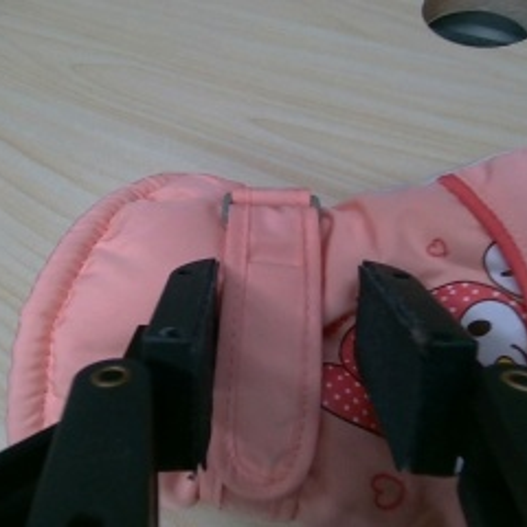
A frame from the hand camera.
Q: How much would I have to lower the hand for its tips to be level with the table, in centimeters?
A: 3.9
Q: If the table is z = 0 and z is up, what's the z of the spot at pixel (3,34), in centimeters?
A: 0.0
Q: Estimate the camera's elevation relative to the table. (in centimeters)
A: 14.1
